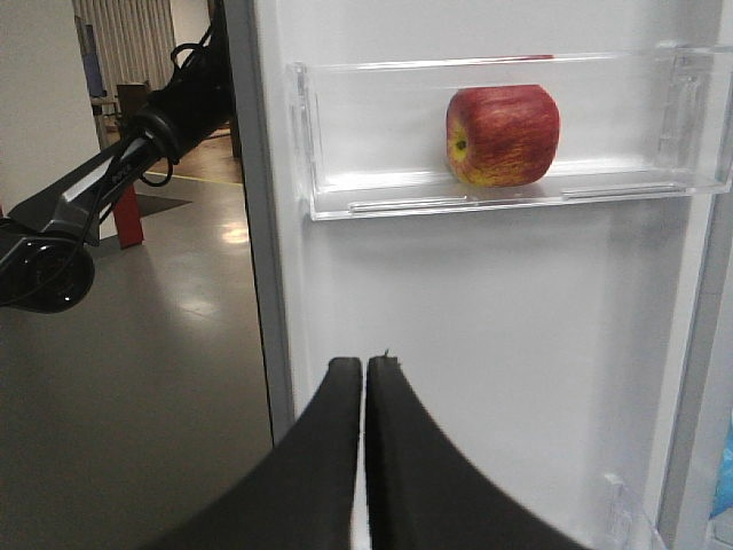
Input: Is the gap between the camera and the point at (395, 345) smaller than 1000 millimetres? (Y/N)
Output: Y.
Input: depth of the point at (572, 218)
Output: 461 millimetres.
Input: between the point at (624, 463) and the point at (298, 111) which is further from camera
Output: The point at (624, 463).
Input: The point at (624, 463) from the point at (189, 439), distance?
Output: 1610 millimetres.
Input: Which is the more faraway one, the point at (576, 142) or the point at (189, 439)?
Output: The point at (189, 439).
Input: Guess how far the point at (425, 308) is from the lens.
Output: 474 millimetres.
